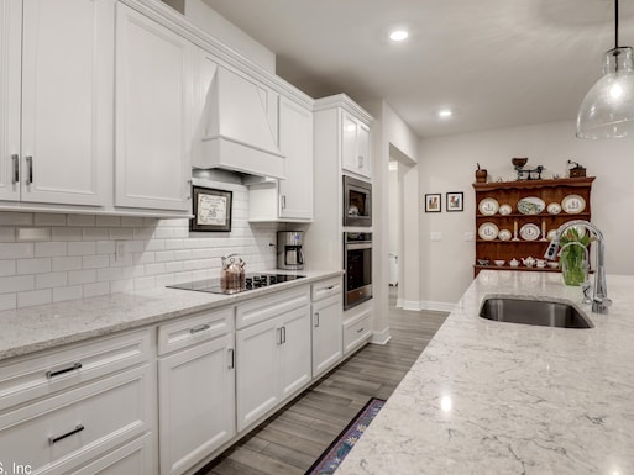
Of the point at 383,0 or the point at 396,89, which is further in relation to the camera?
the point at 396,89

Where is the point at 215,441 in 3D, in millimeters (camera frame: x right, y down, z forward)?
(-542, 1079, 1978)

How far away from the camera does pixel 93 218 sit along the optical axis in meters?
1.95

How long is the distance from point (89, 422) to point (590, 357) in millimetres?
1667

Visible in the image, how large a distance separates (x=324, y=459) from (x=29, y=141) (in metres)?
2.14

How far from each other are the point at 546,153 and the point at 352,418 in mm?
4667

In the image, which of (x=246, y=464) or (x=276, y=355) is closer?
(x=246, y=464)

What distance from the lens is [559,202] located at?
5.29 meters

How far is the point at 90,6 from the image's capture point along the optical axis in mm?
1636

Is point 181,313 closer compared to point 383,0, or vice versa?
point 181,313

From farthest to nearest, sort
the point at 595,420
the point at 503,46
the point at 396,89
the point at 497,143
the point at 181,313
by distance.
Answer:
the point at 497,143
the point at 396,89
the point at 503,46
the point at 181,313
the point at 595,420

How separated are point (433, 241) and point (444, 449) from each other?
5649 mm

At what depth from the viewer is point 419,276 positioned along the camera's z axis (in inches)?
239

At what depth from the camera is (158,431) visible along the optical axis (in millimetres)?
1643

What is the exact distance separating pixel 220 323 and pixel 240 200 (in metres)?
1.34

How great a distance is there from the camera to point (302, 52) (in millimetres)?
3090

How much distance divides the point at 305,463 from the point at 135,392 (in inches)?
41.8

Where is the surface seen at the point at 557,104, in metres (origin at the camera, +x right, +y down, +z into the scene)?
(2.77, -1.55, 4.51)

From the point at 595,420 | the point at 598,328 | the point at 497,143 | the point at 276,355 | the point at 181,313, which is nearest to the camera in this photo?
the point at 595,420

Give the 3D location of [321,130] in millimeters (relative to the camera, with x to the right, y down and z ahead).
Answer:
(38, -1014, 3519)

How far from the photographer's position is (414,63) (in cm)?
333

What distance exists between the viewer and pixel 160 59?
1.97 m

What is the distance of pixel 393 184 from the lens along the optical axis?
8.31m
